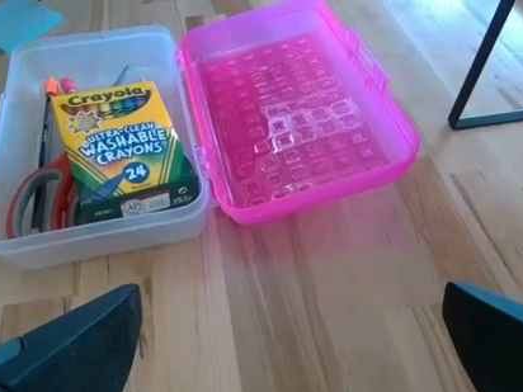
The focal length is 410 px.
[INFO] the yellow-green crayon box depth from viewpoint: 9.9 inches.
[INFO] the red-handled scissors depth from viewpoint: 10.5 inches.
[INFO] the yellow-green crayon box measured width: 2.6 inches.
[INFO] range the red-handled scissors seen at (61, 201) to the yellow-green crayon box seen at (133, 171): 2.2 inches.
